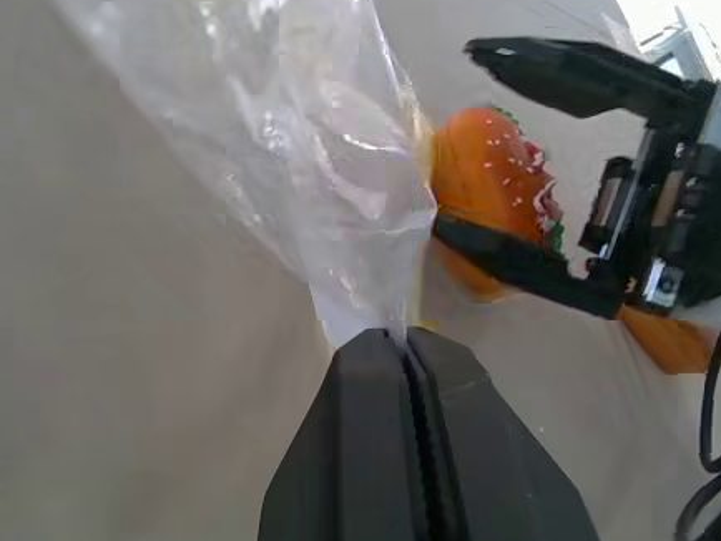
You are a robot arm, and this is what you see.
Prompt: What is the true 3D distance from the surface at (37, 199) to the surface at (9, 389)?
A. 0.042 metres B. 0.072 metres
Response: A.

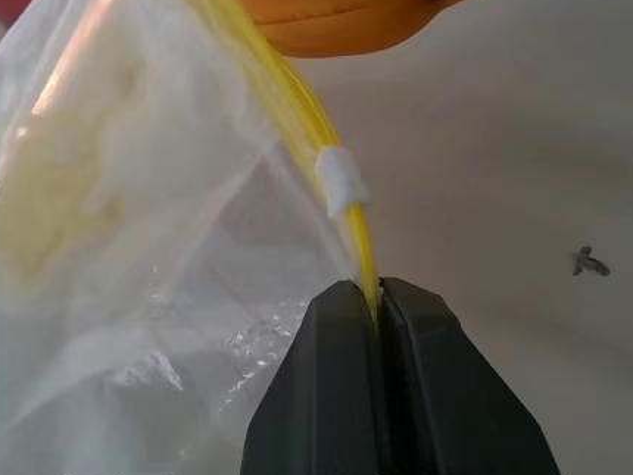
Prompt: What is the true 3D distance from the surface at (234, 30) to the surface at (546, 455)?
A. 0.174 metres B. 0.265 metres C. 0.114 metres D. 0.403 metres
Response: C.

